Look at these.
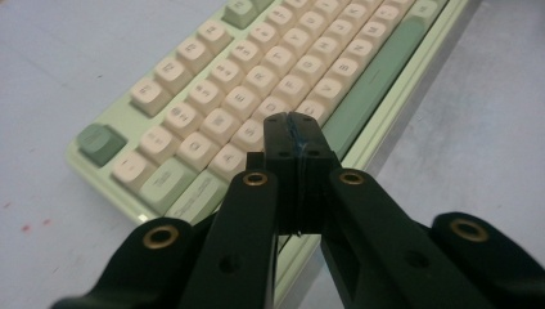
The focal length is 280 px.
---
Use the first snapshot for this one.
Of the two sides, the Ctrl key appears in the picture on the left.
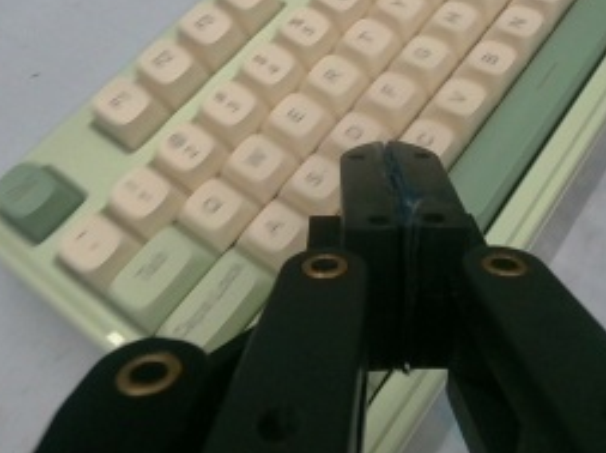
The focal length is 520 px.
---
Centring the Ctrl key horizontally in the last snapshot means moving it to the right.
